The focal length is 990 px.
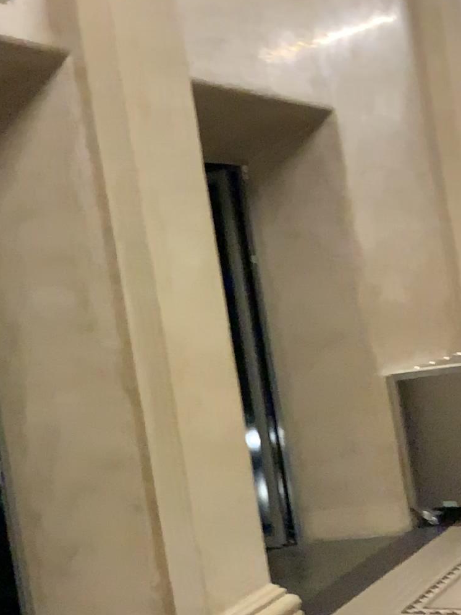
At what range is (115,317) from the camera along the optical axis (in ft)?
13.8

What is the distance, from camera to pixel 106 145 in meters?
4.21

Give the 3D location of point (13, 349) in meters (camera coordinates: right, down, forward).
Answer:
(-0.95, 0.18, 4.30)

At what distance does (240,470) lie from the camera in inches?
177

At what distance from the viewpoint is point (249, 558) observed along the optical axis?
449 cm

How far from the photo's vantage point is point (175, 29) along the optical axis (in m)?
4.63

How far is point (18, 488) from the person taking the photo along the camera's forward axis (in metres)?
4.29

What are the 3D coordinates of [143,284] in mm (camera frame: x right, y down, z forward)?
(-372, -97, 4202)

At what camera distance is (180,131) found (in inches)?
174

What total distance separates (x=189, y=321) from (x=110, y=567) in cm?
112

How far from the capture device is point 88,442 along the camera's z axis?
13.9ft

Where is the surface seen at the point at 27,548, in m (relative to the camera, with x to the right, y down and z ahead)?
(-0.90, 1.07, 4.30)

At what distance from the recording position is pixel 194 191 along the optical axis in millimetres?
4481
